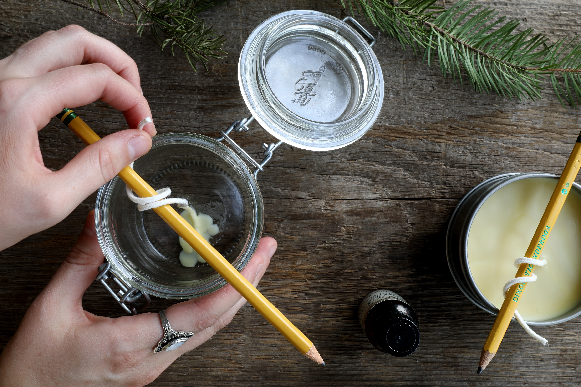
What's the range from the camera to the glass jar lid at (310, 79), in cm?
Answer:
23.6 cm
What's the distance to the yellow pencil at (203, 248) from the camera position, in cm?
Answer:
18.7 cm
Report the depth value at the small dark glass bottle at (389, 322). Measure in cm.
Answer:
21.3 cm
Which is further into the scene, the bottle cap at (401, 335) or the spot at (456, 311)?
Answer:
the spot at (456, 311)
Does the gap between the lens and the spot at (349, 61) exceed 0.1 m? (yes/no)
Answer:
yes
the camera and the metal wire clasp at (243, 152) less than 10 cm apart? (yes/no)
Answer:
no
